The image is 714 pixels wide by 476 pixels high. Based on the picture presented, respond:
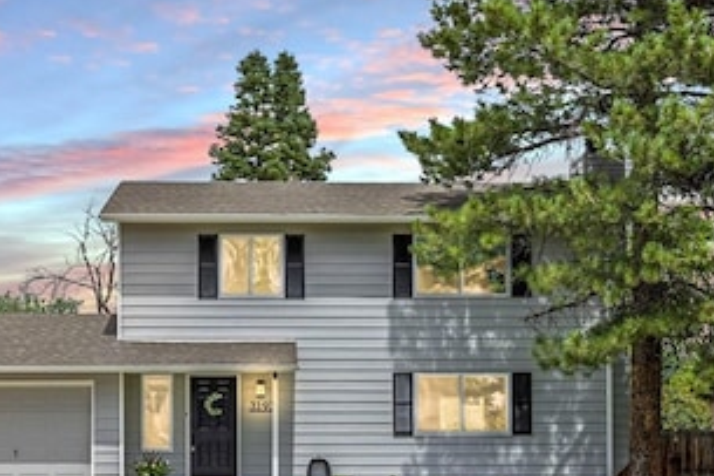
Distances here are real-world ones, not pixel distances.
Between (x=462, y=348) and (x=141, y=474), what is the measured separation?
24.3ft

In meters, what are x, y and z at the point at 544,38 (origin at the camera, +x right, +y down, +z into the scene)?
(3.43, -3.64, 26.48)

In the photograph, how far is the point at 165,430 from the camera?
2982 cm

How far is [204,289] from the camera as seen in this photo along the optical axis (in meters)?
30.4

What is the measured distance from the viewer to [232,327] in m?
30.3

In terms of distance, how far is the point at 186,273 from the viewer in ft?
99.7

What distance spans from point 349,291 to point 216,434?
422 centimetres

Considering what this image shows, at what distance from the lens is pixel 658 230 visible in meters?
25.9

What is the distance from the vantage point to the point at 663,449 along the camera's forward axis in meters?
29.9

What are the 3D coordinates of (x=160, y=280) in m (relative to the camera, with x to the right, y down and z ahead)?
(-4.25, 0.91, 30.35)

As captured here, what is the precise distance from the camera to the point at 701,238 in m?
25.2

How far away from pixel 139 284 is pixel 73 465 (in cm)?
410

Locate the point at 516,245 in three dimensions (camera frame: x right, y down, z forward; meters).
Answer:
(3.46, 0.16, 30.98)

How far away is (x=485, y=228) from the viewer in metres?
27.6

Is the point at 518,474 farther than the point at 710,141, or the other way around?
the point at 518,474

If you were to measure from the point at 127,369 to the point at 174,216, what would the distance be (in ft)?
11.3

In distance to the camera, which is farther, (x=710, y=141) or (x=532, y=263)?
(x=532, y=263)

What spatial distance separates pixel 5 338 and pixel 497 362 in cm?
1074

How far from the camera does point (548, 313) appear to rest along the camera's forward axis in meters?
30.2

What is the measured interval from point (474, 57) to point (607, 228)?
15.3 ft
